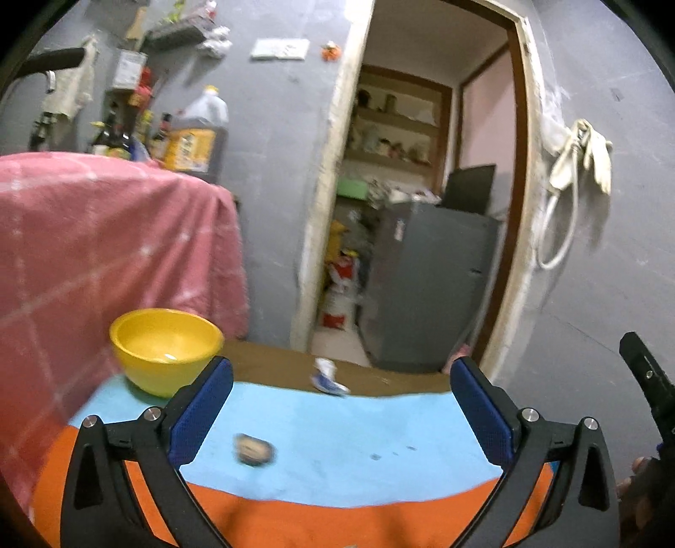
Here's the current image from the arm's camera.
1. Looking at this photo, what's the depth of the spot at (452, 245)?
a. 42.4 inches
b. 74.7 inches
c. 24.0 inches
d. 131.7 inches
a
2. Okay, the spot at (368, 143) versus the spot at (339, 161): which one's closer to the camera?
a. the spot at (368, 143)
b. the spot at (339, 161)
b
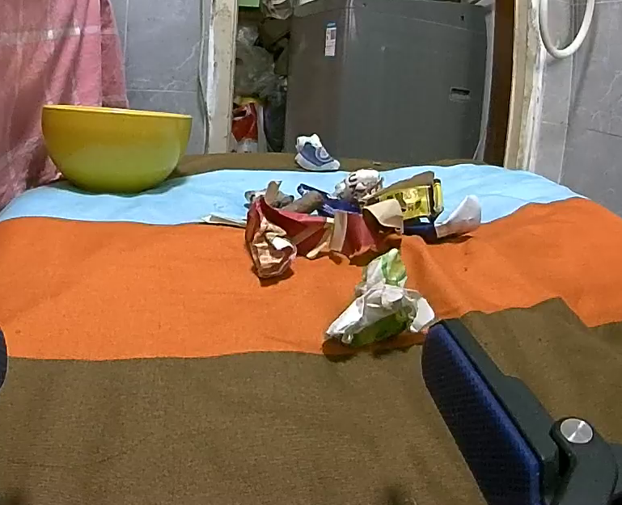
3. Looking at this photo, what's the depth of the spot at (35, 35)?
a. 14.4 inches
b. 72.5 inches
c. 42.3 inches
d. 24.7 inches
a
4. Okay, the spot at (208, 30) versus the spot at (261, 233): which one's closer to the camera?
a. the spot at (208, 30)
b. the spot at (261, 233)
b
